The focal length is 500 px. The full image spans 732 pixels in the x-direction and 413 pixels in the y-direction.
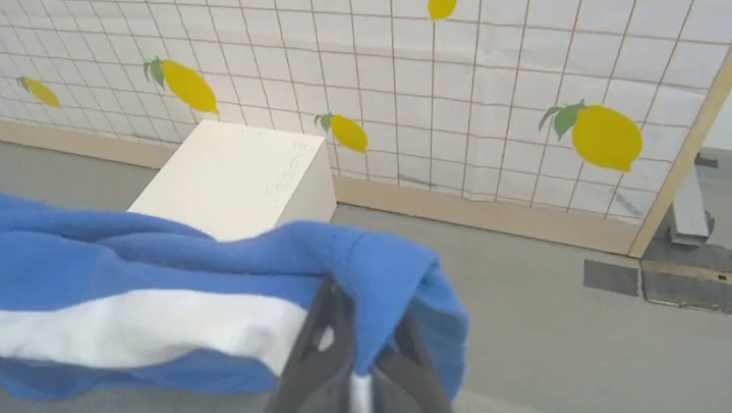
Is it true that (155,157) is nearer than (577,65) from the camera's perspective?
No

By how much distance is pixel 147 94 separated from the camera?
0.83 meters

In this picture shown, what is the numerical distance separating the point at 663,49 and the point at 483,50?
181 millimetres

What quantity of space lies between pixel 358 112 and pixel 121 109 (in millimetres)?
455

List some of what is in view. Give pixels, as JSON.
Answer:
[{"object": "garment", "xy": [25, 266]}]

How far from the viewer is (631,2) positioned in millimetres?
511

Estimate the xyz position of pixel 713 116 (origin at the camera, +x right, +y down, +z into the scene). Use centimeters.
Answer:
(37.4, -9.6, 56.0)

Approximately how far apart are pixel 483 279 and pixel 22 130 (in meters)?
0.98

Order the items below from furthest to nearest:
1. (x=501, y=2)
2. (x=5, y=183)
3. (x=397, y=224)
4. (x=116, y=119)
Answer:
(x=5, y=183), (x=116, y=119), (x=397, y=224), (x=501, y=2)

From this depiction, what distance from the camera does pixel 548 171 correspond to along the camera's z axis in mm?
682

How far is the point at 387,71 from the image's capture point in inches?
25.72

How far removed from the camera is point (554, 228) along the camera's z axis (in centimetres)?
74.9

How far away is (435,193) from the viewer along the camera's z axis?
30.62 inches

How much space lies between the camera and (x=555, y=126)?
0.63 meters

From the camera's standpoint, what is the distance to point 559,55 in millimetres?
570

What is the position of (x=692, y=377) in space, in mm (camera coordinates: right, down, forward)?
(400, 210, 616)

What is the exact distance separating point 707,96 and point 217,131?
652 millimetres

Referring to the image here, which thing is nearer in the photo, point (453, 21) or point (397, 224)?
point (453, 21)
